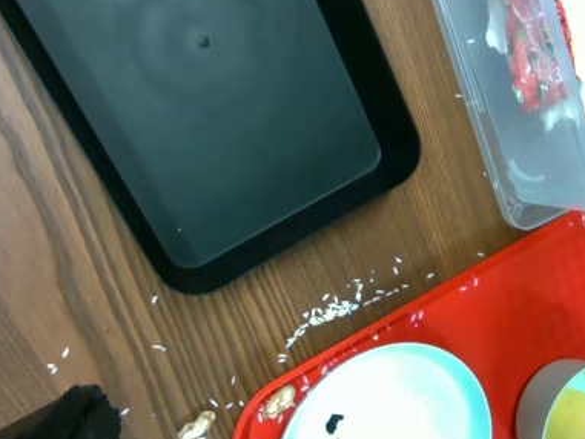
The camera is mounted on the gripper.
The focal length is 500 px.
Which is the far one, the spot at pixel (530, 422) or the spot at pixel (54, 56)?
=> the spot at pixel (530, 422)
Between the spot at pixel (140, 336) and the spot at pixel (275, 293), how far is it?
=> 90 millimetres
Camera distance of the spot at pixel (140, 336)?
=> 327 millimetres
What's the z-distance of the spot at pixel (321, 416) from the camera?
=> 356 millimetres
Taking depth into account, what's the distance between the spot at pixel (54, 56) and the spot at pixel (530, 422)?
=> 433 millimetres
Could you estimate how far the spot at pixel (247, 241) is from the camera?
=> 341 millimetres
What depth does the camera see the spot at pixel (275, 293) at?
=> 350 millimetres
